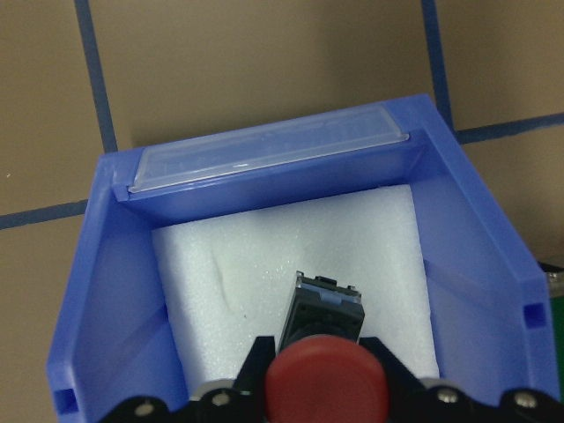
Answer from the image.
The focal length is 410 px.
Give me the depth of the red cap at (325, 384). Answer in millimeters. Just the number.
121
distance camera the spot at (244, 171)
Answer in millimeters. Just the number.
231
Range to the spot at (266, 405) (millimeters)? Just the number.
119
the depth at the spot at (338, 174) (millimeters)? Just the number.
247
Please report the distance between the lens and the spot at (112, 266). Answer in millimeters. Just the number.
219
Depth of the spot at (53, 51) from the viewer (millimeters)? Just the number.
288
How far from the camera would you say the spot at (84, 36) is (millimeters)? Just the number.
287
